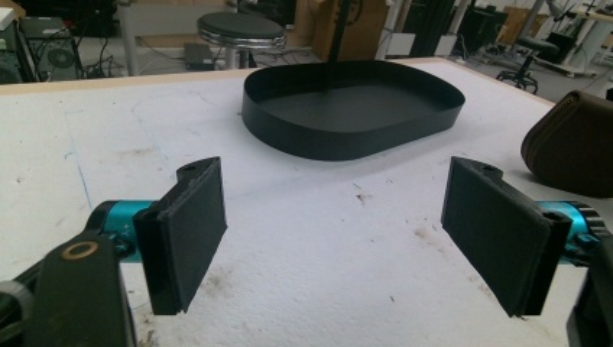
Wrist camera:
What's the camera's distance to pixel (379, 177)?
27.4 centimetres
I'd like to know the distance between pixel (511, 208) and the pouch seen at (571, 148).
27.8 centimetres
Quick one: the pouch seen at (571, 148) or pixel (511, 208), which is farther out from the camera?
the pouch seen at (571, 148)
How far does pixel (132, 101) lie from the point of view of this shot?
30.8 centimetres
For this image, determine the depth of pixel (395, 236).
21.9 centimetres
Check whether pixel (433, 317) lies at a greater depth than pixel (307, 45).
no
